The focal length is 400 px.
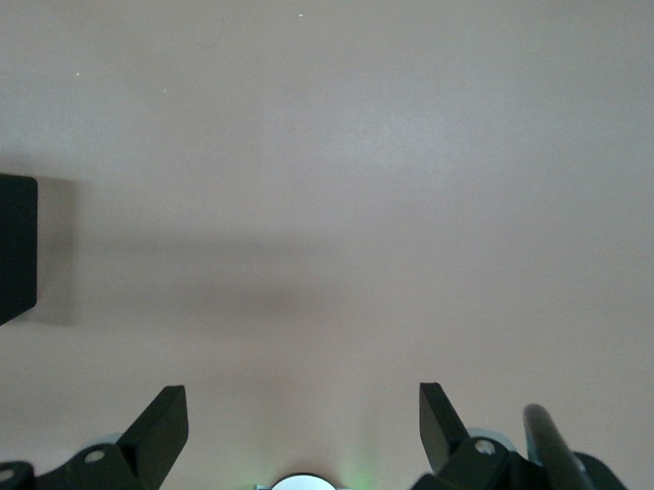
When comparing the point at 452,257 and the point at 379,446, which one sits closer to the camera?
the point at 452,257

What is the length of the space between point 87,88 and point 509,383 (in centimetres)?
86.4

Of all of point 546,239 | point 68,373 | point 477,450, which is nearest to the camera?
point 477,450

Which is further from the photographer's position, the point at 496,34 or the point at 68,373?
the point at 68,373

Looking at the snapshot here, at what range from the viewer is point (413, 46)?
0.61m

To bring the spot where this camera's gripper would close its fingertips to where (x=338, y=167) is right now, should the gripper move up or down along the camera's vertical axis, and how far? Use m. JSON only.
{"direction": "up", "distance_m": 0.187}

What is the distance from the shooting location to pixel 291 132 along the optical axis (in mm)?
630

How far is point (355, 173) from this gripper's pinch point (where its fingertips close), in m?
0.51

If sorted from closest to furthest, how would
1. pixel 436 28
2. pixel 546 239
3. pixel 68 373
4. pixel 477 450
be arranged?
pixel 477 450 < pixel 436 28 < pixel 546 239 < pixel 68 373

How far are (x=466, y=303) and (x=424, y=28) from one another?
448 millimetres

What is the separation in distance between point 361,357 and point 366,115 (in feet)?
1.34

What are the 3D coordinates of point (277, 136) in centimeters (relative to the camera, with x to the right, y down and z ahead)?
(-8.3, -17.6, 63.1)

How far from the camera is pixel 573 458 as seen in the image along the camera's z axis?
0.10m

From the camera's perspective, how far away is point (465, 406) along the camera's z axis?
0.71 m

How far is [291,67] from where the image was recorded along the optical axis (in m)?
0.61

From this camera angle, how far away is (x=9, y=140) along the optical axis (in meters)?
0.64

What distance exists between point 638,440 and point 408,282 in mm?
520

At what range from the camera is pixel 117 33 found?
60.8cm

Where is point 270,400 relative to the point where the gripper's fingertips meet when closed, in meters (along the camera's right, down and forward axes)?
(-0.096, 0.217, 0.545)

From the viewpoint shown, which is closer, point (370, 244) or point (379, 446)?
point (370, 244)

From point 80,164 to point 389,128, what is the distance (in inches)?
19.96

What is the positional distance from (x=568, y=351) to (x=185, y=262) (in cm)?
68.1

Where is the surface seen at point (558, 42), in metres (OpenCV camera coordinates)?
(0.353, -0.316, 0.604)

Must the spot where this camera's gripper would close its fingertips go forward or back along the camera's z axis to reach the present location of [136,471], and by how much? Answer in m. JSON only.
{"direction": "back", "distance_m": 0.050}

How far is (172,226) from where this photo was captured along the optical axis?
657 mm

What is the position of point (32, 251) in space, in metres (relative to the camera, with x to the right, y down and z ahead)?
(-0.488, 0.008, 0.642)

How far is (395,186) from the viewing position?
643 mm
